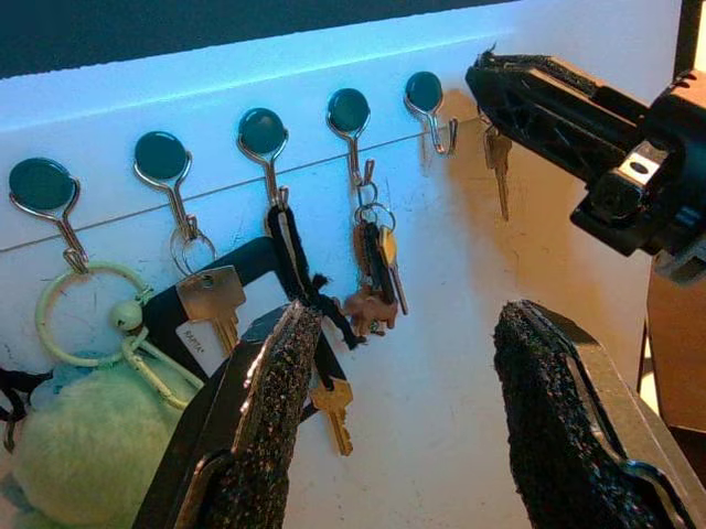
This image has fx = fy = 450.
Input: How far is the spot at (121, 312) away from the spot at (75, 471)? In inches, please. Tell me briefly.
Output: approx 2.3 inches
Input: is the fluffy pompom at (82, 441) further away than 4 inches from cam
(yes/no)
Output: Yes.
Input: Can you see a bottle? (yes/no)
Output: No.
